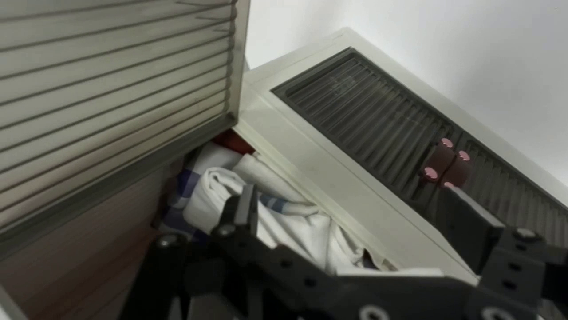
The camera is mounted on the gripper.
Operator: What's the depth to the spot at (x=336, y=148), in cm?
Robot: 32.2 centimeters.
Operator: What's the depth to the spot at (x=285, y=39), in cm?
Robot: 60.5 centimeters.
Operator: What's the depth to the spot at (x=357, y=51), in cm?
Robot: 47.1 centimeters.
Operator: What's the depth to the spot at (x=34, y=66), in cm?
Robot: 15.7 centimeters.
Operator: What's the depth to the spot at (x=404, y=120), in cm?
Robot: 40.6 centimeters.
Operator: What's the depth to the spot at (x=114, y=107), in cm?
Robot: 20.1 centimeters.
